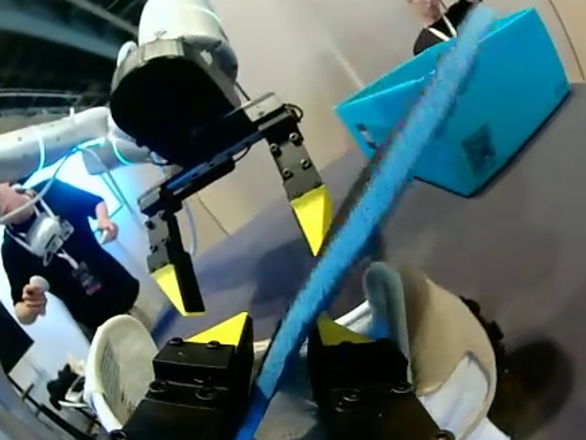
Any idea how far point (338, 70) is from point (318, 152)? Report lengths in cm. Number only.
54.8
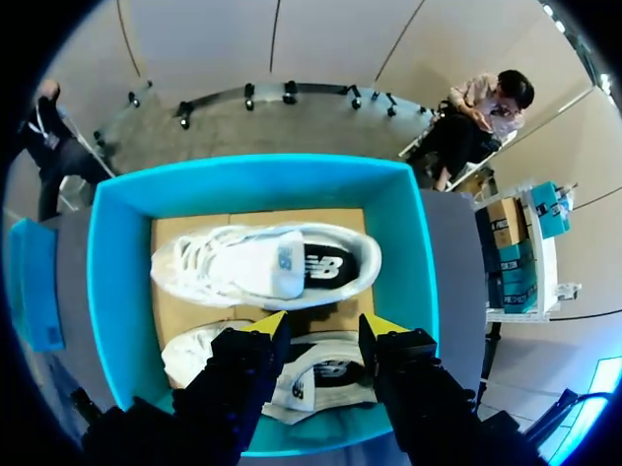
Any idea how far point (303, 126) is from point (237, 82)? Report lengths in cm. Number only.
61.0
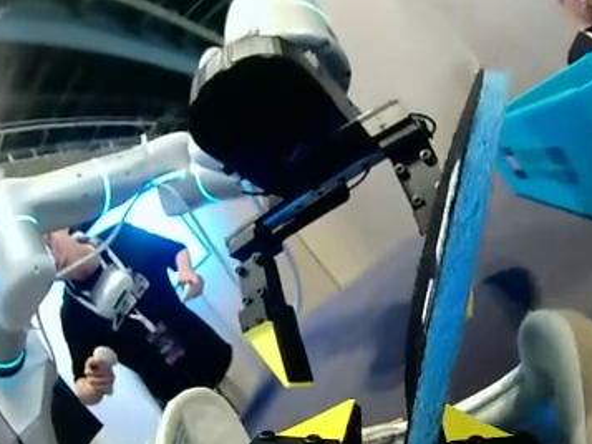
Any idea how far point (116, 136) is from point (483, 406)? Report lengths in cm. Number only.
650.2
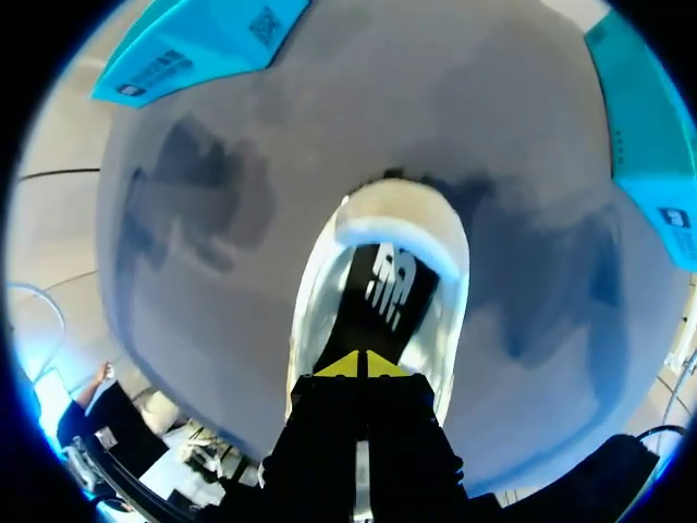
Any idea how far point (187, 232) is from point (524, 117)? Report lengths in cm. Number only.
37.9
